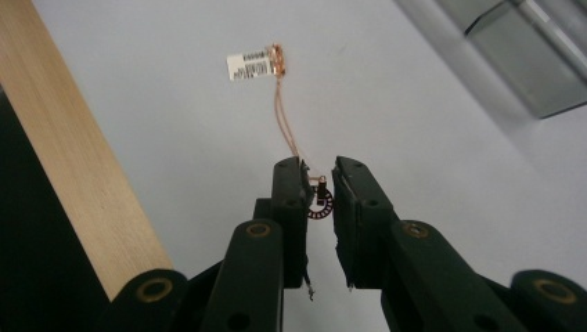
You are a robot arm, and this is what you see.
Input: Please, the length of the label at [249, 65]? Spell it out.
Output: one inch
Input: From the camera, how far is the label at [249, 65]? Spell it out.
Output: seven inches
